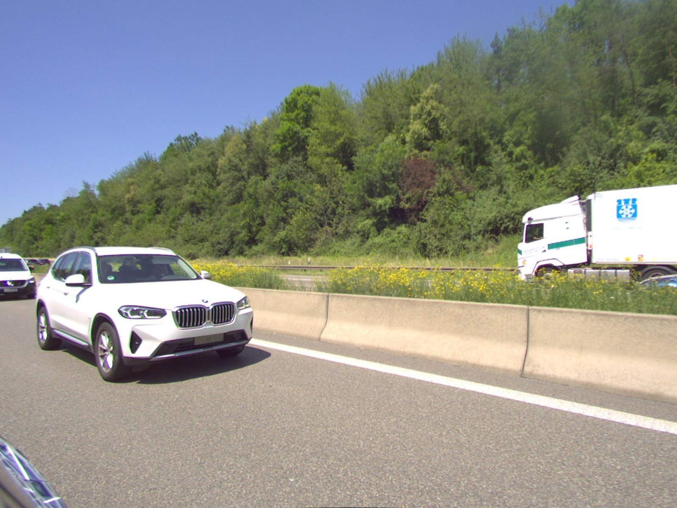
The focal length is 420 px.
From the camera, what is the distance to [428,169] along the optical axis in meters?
40.8

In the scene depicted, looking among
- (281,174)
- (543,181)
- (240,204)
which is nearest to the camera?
(543,181)

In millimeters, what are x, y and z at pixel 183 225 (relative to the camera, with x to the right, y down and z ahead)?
(-26005, -4692, 71552)

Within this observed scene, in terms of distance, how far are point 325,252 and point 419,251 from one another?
476 inches

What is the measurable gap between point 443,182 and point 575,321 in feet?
116

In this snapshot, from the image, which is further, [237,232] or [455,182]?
[237,232]

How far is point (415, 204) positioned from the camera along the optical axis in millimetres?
40973

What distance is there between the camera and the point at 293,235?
48.4 metres

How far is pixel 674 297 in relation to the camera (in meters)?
4.75

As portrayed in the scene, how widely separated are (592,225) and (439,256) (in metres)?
19.1

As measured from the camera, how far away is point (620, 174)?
101ft

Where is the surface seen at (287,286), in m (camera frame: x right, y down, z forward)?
(-1.23, 0.76, 10.30)

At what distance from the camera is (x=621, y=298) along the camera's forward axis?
16.9 ft

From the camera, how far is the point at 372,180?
4383 centimetres

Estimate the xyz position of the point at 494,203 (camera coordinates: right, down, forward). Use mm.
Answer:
(14379, -4524, 38483)

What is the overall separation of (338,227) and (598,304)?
43.1m

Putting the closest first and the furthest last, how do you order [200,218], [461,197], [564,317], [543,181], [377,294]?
[564,317] → [377,294] → [461,197] → [543,181] → [200,218]

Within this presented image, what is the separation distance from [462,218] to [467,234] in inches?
68.2

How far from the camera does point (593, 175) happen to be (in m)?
29.8

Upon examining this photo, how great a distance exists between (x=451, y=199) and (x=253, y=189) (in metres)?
30.6

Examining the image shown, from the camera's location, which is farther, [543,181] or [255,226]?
[255,226]

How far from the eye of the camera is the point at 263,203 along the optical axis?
54.2 m

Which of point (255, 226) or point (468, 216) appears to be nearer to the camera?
point (468, 216)
